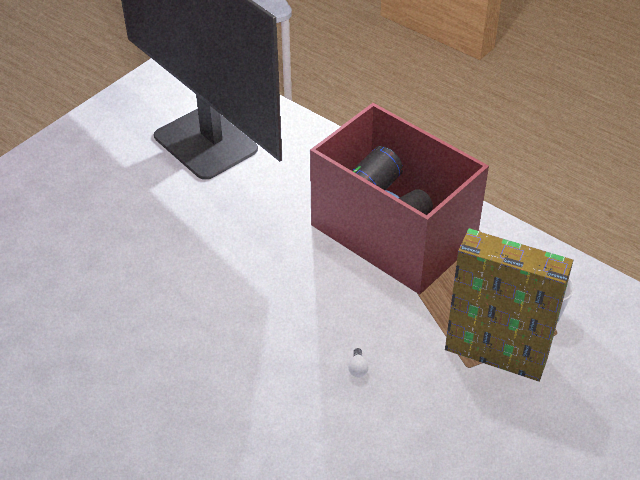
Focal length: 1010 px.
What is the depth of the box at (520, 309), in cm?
177.9
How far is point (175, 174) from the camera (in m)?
2.312
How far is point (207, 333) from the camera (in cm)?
199.5
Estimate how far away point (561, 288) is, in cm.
171.1
